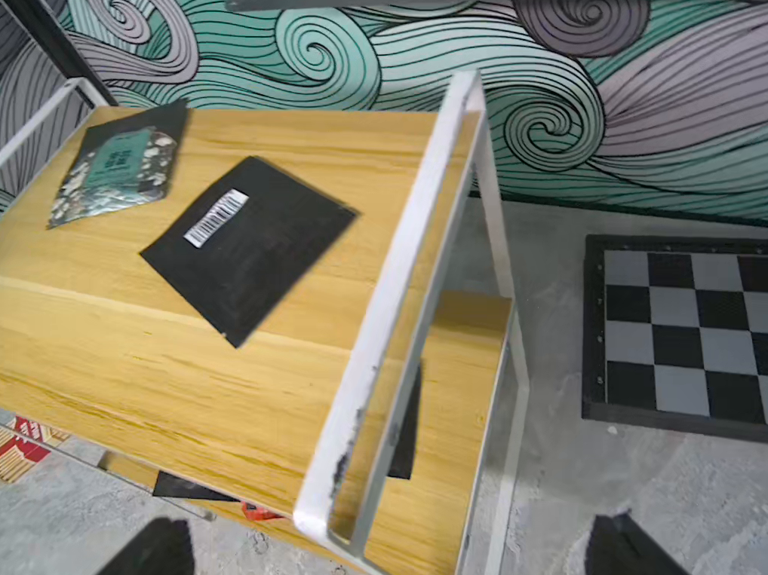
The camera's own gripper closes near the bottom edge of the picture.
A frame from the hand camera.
(1) Is the oolong bag @ (121, 167) on the left or right of the gripper as seen in the photo?
Solution: left
(2) Camera distance of the oolong bag @ (121, 167), in mm? Leave out the unit.
Solution: 313
